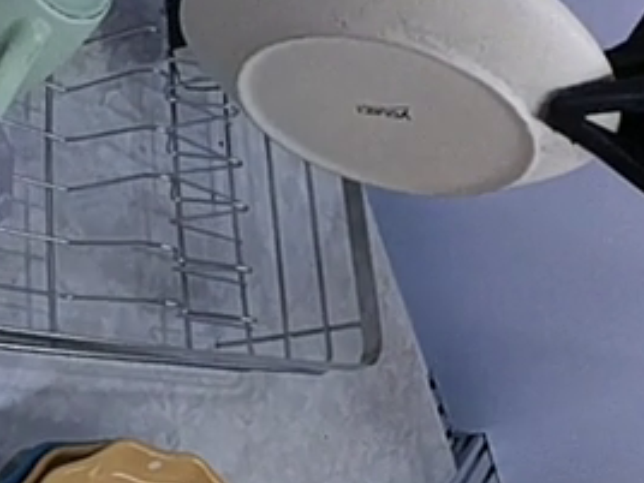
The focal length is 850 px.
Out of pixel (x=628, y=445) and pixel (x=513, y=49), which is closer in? Pixel (x=513, y=49).
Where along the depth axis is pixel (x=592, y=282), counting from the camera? Approximately 82.8 centimetres.
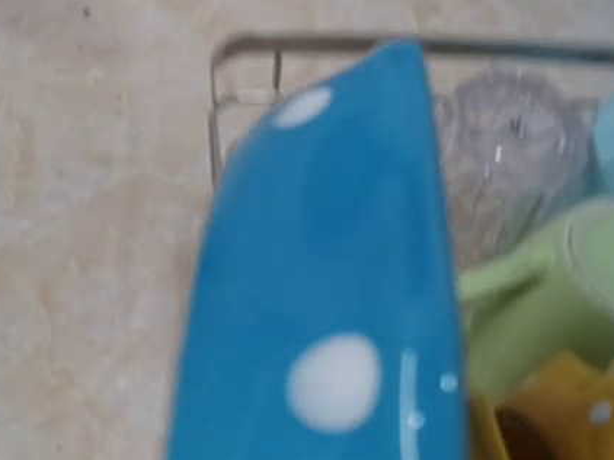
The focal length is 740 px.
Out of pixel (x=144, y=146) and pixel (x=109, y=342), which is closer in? Pixel (x=109, y=342).
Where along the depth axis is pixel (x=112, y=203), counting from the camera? Approximately 40.4 centimetres.
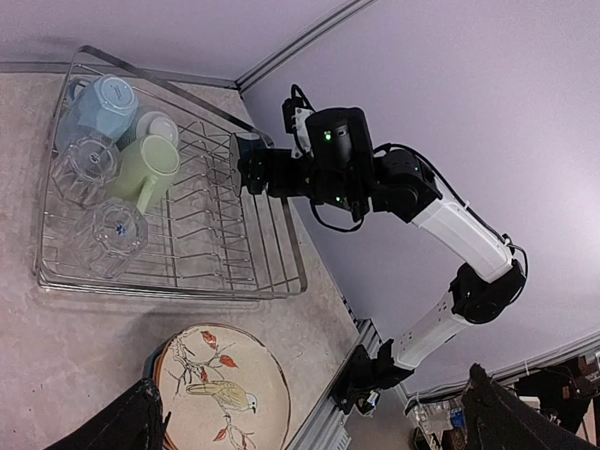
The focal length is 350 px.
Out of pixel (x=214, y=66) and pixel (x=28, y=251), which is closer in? Pixel (x=28, y=251).
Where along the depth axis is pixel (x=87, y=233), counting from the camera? Approximately 30.7 centimetres.
